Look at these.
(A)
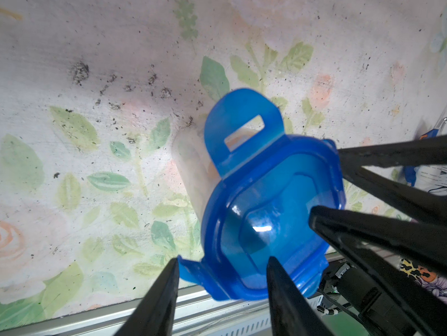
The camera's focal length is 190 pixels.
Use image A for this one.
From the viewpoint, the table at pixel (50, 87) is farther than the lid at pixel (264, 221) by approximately 5 cm.
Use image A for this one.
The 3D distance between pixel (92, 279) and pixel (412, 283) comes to 28 cm.
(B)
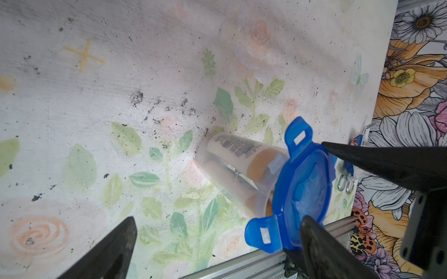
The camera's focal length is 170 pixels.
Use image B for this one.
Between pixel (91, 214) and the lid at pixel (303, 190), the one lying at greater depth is pixel (91, 214).
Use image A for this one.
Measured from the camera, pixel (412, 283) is 9 cm away.
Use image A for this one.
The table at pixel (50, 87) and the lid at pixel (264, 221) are 20 cm apart.
